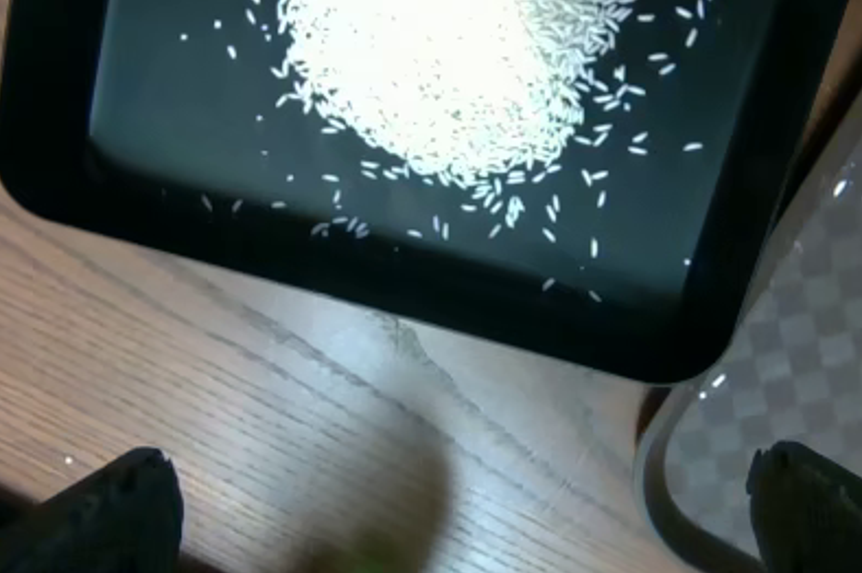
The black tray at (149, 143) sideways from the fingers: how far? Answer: Something like 0.125 m to the left.
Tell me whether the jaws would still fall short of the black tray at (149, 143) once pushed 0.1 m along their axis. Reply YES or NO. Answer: YES
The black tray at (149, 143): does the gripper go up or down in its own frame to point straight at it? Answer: Move the gripper down.
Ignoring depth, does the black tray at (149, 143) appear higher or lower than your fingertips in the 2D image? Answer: In the 2D image, the black tray at (149, 143) appears higher than the fingertips.
